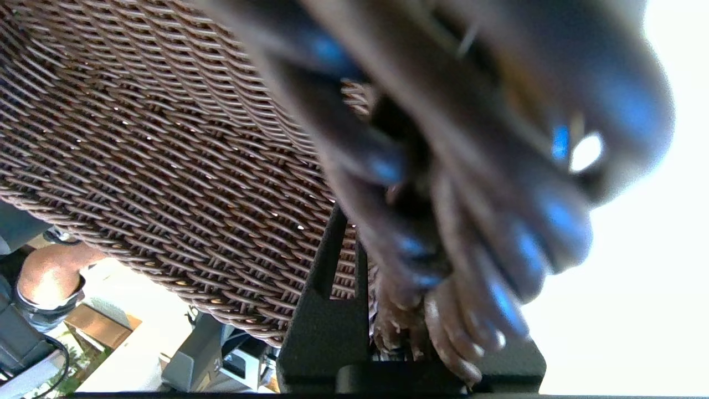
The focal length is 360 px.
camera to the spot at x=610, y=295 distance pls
Approx. 32.0 cm.
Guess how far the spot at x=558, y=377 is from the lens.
Approx. 39.6 cm.
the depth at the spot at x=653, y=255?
Approx. 28.6 cm.
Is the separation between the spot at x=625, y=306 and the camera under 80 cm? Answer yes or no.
Yes.
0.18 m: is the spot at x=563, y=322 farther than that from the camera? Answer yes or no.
Yes.
